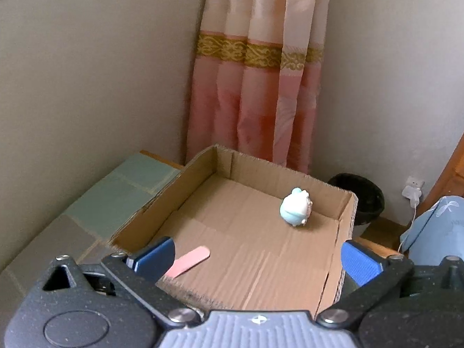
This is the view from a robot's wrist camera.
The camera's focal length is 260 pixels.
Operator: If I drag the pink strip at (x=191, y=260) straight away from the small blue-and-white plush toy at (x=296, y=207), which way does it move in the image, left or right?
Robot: Left
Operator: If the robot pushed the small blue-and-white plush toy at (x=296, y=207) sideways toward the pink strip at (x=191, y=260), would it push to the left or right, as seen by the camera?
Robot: Left
